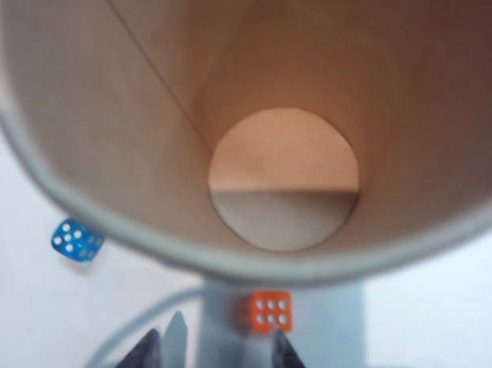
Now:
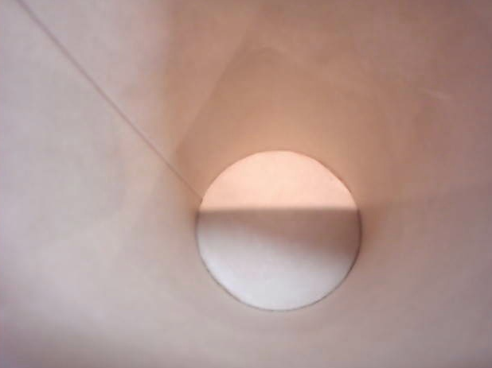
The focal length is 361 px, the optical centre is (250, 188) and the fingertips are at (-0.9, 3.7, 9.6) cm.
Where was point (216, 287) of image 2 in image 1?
[227, 230]
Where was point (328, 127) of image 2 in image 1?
[334, 82]
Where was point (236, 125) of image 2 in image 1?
[247, 79]
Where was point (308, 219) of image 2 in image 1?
[311, 172]
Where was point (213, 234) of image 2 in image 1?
[224, 185]
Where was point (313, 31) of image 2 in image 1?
out of view
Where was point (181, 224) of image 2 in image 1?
[195, 171]
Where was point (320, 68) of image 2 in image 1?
[329, 22]
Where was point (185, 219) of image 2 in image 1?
[199, 168]
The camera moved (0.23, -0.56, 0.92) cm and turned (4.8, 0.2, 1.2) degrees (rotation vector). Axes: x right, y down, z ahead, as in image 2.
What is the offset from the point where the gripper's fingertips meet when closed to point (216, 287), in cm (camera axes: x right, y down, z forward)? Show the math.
Same point in image 1: (227, 230)
Lens distortion: small
Corrected for the turn = (227, 230) rotated by (-4.8, -0.2, -1.2) degrees = (227, 262)
Parallax in y = 262 - 287 = -25 px
Pixels from centre = 262 - 188 = 74 px
Depth = (focal length * move down - pixels from centre * move ahead) / parallax = (361 * (-0.56) - 74 * 0.92) / (-25) = (-202.16 - 68.08) / (-25) = -270.24 / (-25) = 10.8 cm
Right of the camera = (x - centre x) * depth / focal length = (216 - 250) * 10.8 / 361 = -1.0 cm
Down from the camera = (y - centre y) * depth / focal length = (287 - 188) * 10.8 / 361 = 3.0 cm
Offset = (right, down, depth) - fingertips = (-1.0, 3.0, 10.8) - (-0.9, 3.7, 9.6) = (-0.1, -0.7, 1.2) cm
Would the fingertips close on that exact spot? maybe
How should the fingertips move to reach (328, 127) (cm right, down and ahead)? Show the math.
Same point in image 1: (334, 82)
Lens distortion: small, but the shift is too small to rely on once the turn is undone
Depth: about 10.4 cm
Right of the camera = (x - centre x) * depth / focal length = (328 - 250) * 10.4 / 361 = 2.2 cm
Down from the camera = (y - centre y) * depth / focal length = (127 - 188) * 10.4 / 361 = -1.8 cm
Offset = (right, down, depth) - fingertips = (2.2, -1.8, 10.4) - (-0.9, 3.7, 9.6) = (3.1, -5.5, 0.8) cm
Would the fingertips close on that exact spot? no
